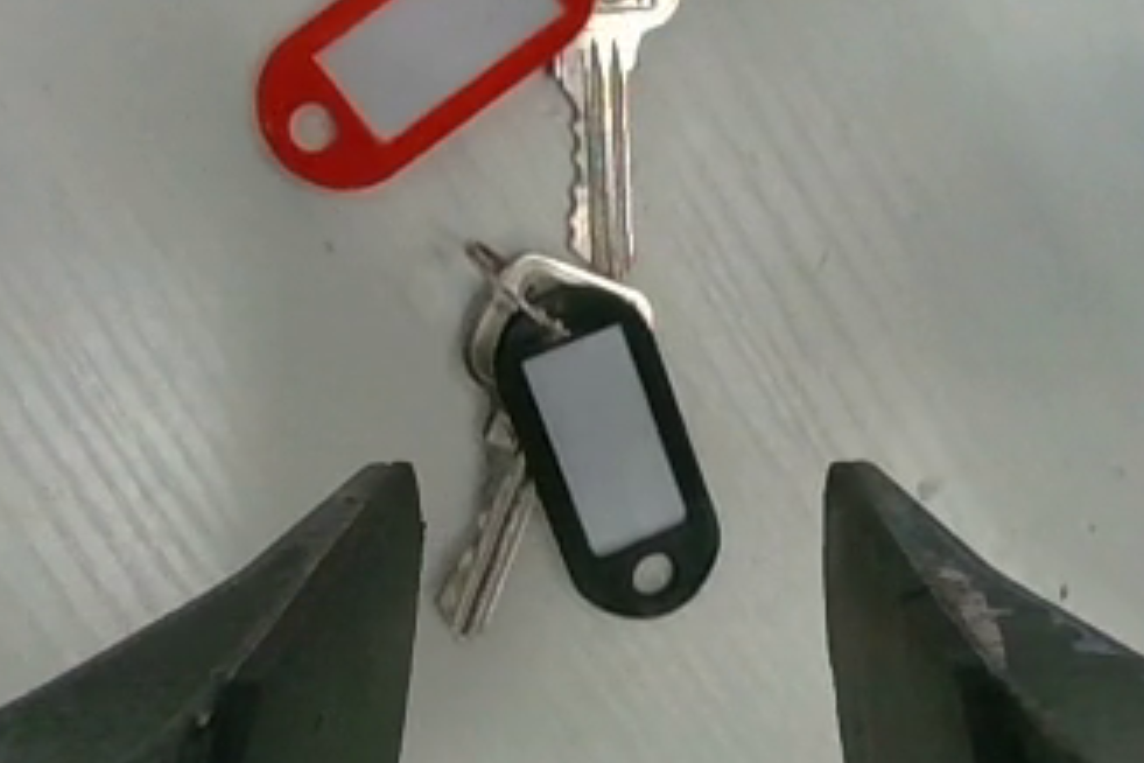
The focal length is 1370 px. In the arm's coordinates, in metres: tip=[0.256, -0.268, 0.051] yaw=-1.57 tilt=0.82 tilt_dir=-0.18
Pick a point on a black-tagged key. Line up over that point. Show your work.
Black-tagged key: pixel (589, 397)
Going straight down, the gripper lands at: (570, 441)
Error right in the image ≈ 0.003 m
Error up in the image ≈ 0.006 m
Image right, in the arm's axes = (cos(yaw), sin(yaw)) = (cos(-1.57), sin(-1.57)) = (0.001, -1.000)
Image up, in the arm's axes = (-sin(yaw), cos(yaw)) = (1.000, 0.001)
Move = error right * image right + error up * image up = 0.003 * (0.001, -1.000) + 0.006 * (1.000, 0.001) = (0.006, -0.003) m
Goal = tip + move = (0.256, -0.268) + (0.006, -0.003) = (0.262, -0.271) m
Length of the move = sqrt(0.006^2 + (-0.003)^2) = 0.007 m
Lined up to begin with (within 0.02 m)? 0.007 < 0.02, so yes
